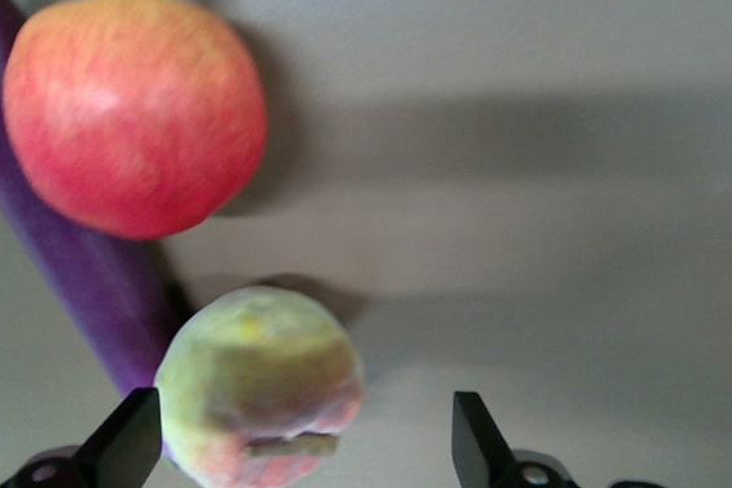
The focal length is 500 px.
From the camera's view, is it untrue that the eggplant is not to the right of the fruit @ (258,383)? No
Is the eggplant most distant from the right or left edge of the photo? Right
